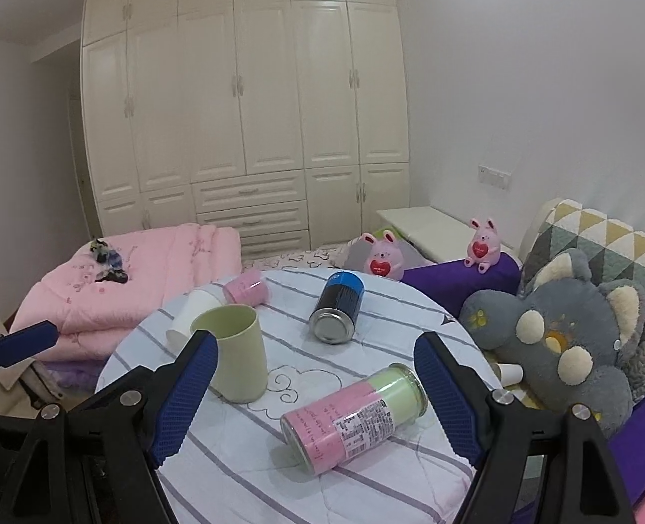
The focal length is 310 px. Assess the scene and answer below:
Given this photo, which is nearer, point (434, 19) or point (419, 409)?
point (419, 409)

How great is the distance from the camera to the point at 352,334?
1.376ft

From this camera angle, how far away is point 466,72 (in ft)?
4.125

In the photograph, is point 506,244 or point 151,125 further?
point 151,125

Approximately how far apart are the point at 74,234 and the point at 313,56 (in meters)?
3.143

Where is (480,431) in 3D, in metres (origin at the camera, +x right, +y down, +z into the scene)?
(0.042, 0.045, 0.065)

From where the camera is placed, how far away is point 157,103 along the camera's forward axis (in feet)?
5.474

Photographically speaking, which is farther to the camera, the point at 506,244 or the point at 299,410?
the point at 506,244

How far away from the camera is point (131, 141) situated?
5.661 feet

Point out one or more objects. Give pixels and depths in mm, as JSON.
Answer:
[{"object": "pink-and-green can", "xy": [353, 416], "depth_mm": 243}]

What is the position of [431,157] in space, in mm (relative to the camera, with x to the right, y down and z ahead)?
(710, -671, 1826)

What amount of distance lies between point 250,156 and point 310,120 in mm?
473

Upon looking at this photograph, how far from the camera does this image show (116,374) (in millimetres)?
356

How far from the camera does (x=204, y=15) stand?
4.846ft

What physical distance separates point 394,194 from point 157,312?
6.603ft

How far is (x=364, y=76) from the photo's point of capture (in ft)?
6.110

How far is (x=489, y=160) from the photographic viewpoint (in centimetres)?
128.4

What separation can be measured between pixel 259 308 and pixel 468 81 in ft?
5.021
